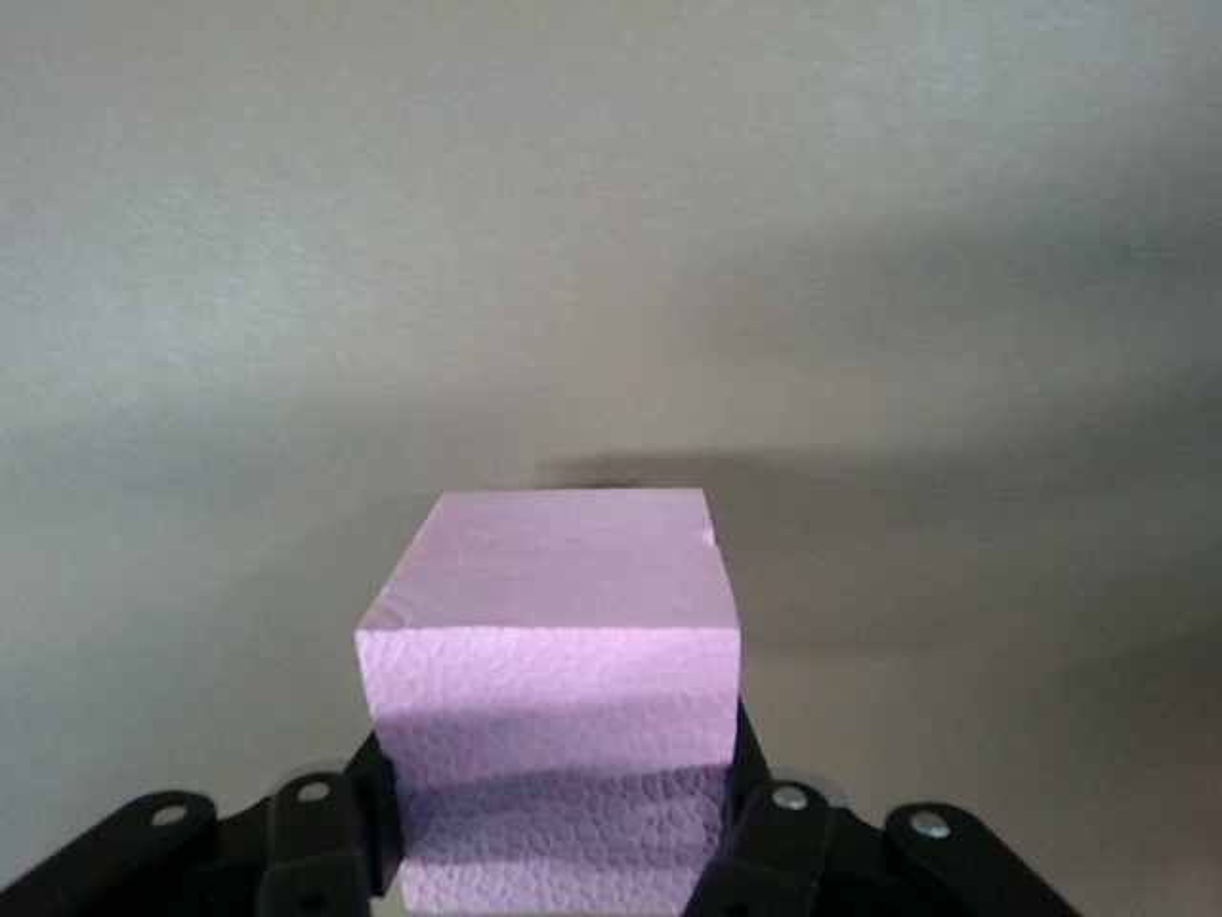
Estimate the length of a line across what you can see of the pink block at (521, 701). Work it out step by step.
Real span ~ 5.9 cm
Edges: (369, 701), (736, 701)
Span in the image = 736 - 369 = 367 px
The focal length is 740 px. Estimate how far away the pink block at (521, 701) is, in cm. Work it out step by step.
Distance from the camera = focal length * real span / span in the image = 740 * 5.9 / 367 = 11.9 cm
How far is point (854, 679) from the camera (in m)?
0.22
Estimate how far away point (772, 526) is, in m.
0.21
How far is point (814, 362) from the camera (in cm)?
20.1
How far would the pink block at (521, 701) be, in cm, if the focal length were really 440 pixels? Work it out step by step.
Distance from the camera = focal length * real span / span in the image = 440 * 5.9 / 367 = 7.1 cm
